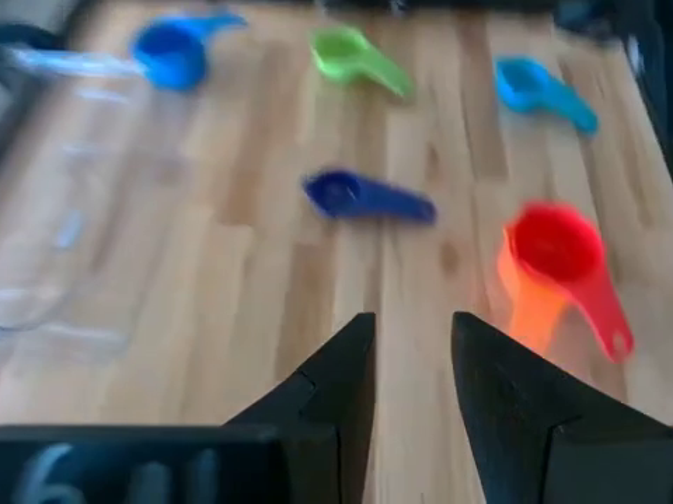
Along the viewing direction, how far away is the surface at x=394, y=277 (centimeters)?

around 42.7 centimeters

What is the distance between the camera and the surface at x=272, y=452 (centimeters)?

around 3.5 centimeters

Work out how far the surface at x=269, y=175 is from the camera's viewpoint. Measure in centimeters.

around 49.6 centimeters

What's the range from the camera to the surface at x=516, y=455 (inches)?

around 2.7 inches

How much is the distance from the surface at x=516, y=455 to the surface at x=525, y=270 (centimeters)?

around 31.8 centimeters

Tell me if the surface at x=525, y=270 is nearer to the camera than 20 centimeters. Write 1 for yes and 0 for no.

0

